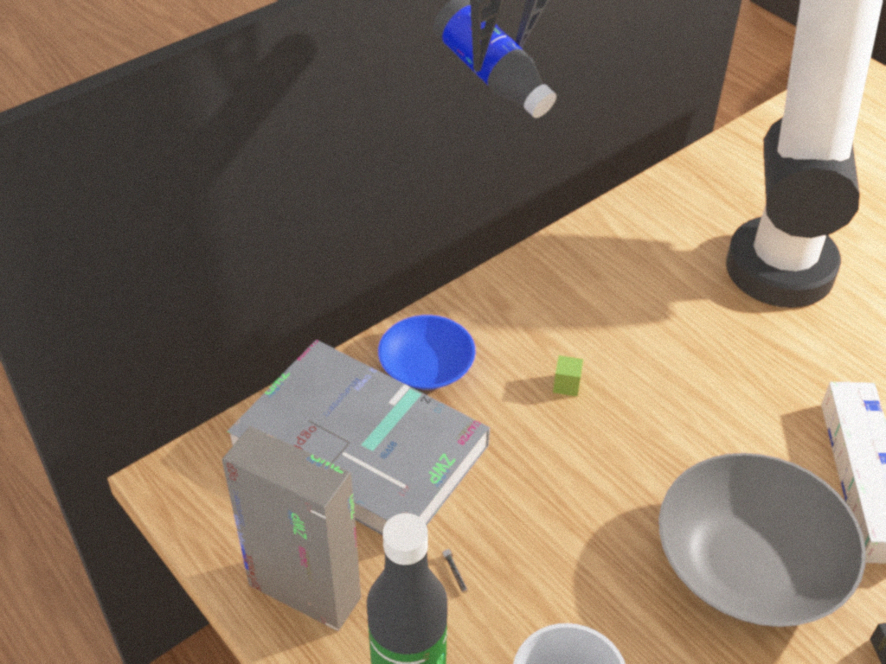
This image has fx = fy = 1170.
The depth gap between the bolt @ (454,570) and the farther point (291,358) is 49.7 centimeters.
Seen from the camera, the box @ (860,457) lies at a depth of 108.4 centimeters.
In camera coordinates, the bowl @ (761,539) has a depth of 105.9 centimeters.
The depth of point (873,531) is 103.0 centimeters.
